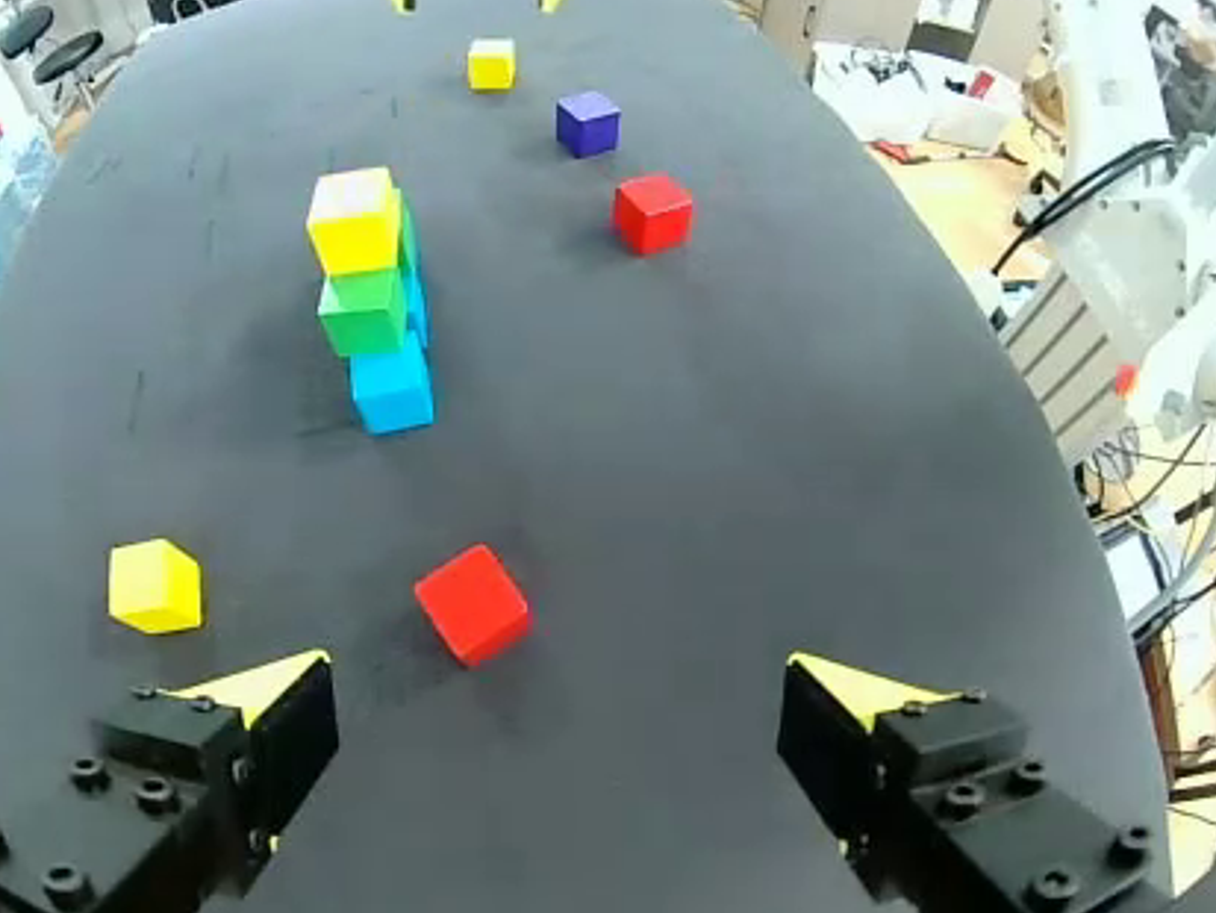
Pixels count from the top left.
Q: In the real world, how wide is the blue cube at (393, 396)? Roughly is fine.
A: 3 centimeters
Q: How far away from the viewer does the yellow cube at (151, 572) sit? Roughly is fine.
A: 21 centimeters
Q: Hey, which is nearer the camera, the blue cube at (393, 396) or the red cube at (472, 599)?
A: the red cube
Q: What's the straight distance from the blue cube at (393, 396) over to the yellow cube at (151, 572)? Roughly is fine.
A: 13 centimeters
